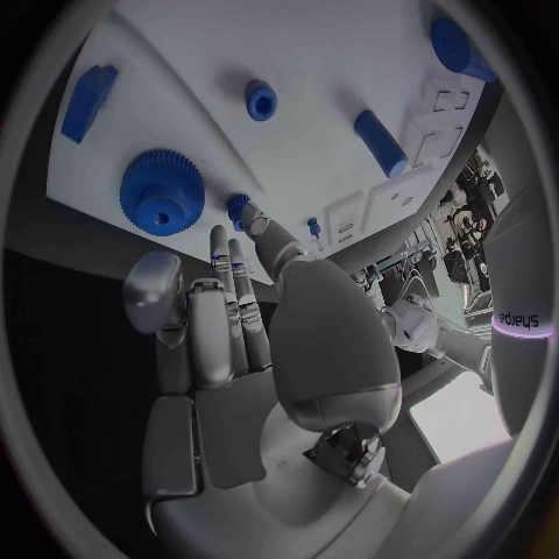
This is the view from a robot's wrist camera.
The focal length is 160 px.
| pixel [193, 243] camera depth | 0.15 meters. |
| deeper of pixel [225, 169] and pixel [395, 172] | Pixel [225, 169]. |
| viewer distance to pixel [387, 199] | 0.18 meters. |
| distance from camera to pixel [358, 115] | 0.07 meters. |
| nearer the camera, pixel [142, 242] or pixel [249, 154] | Pixel [249, 154]. |
